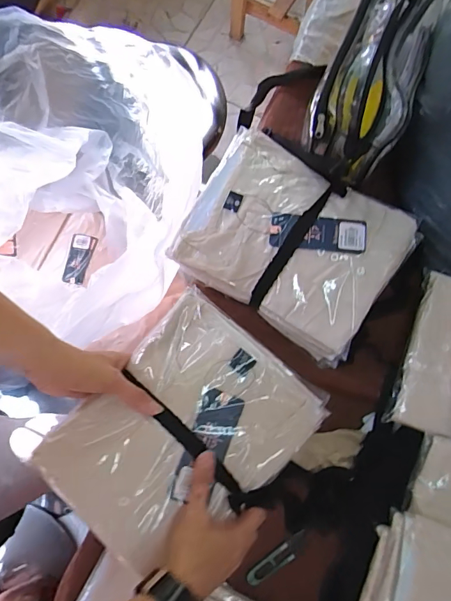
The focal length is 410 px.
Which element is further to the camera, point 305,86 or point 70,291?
point 70,291

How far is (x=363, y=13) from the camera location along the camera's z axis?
54.2cm

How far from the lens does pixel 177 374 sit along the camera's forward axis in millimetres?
469

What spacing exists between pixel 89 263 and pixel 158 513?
0.631m

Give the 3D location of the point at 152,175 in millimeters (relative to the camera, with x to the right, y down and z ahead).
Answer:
(-146, -252, 835)

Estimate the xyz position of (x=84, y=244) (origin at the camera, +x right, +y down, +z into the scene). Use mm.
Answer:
(-323, -128, 947)

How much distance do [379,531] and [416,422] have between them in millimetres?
144

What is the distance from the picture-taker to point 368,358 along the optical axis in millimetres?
587

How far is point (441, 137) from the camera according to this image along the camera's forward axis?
0.533m

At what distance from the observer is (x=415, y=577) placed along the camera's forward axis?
0.459m

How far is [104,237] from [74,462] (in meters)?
0.593

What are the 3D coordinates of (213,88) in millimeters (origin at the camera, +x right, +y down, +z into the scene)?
(-26, -461, 901)

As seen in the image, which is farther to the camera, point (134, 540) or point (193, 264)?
point (193, 264)

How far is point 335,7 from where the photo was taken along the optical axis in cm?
71.6

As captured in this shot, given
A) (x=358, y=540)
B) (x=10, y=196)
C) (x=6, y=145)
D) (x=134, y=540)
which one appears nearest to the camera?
(x=134, y=540)

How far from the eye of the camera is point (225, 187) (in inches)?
21.63

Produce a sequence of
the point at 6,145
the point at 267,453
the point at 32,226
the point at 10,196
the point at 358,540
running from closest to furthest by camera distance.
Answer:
the point at 267,453
the point at 358,540
the point at 10,196
the point at 6,145
the point at 32,226

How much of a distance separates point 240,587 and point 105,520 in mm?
246

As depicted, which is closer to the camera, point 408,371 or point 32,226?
point 408,371

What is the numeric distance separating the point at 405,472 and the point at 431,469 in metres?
0.034

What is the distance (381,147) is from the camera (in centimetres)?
53.1

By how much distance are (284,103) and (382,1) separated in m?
0.188

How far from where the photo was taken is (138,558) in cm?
41.0
